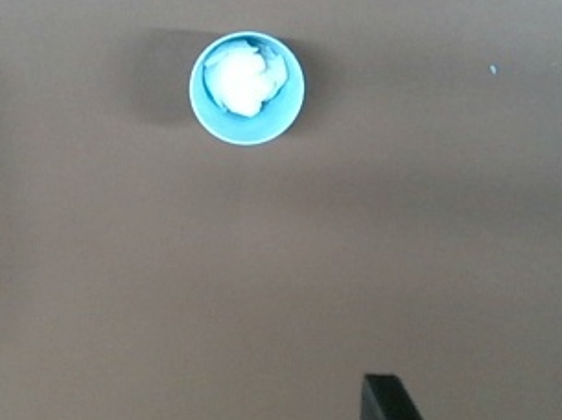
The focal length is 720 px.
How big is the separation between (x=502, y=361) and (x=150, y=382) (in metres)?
0.307

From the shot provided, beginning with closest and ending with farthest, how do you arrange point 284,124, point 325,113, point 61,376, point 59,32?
point 284,124, point 59,32, point 325,113, point 61,376

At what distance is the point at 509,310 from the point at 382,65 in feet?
0.791

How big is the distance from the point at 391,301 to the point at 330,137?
15.4 cm

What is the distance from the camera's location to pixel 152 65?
0.547 metres

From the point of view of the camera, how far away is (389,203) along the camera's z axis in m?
0.602

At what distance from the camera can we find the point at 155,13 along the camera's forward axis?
53.4cm

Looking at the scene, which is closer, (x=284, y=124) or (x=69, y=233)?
(x=284, y=124)

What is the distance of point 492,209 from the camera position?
2.007 feet

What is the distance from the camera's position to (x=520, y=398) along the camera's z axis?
673 millimetres

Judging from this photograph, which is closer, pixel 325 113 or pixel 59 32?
pixel 59 32

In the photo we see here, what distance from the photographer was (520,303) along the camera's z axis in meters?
0.642

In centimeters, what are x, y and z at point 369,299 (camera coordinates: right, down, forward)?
(7.3, 7.4, 62.9)

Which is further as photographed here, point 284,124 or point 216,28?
point 216,28

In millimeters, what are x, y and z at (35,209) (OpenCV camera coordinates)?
(-203, 0, 576)

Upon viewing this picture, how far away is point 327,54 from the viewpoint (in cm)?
55.8

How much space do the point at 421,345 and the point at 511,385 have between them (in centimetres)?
9.1

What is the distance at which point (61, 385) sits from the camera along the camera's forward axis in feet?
2.066

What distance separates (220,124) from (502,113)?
0.231 meters

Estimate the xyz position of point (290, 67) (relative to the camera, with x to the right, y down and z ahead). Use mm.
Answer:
(6, -100, 498)

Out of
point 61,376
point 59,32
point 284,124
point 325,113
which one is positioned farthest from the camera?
point 61,376

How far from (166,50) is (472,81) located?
0.793ft

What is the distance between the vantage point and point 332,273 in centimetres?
61.8
